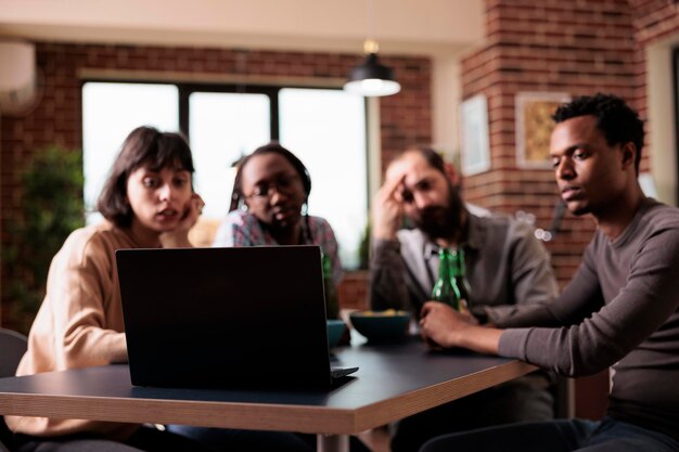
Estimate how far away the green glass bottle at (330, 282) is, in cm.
212.5
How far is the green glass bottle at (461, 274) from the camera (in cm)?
204.7
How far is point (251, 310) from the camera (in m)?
1.25
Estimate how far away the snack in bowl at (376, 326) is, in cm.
209.0
